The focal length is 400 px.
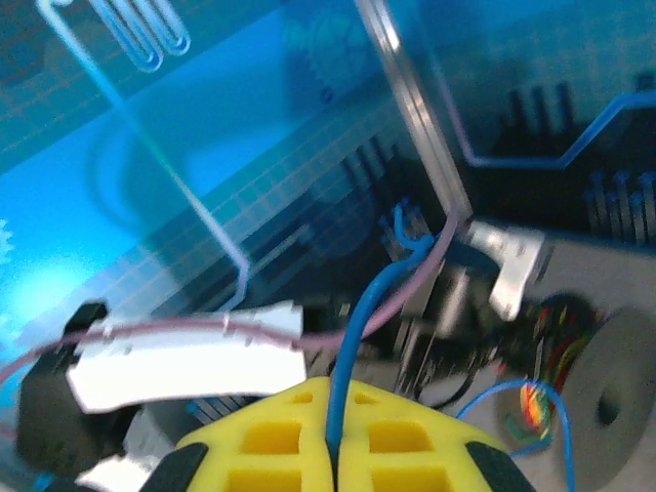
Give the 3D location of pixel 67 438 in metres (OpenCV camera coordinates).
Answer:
(-0.214, 0.153, 0.323)

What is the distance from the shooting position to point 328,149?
808mm

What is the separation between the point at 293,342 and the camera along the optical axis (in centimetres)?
30.9

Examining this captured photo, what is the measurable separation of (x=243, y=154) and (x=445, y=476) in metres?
0.720

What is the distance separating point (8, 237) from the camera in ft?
1.922

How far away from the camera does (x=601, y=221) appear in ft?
2.363

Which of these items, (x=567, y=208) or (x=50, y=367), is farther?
(x=567, y=208)

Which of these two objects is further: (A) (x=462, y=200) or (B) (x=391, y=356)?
(A) (x=462, y=200)

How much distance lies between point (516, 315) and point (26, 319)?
693mm

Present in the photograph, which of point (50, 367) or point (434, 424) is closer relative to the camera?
point (434, 424)

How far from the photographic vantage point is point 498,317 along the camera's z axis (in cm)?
36.0

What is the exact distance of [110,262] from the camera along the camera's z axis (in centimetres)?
65.8

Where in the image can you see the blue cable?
(359,328)

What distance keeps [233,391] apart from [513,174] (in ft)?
2.351

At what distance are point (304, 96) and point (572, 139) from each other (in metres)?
0.474

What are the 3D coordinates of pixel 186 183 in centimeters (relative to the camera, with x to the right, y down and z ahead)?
(-24.7, -11.4, 68.8)

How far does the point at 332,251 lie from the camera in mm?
861

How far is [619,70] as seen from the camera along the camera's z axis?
54.4cm
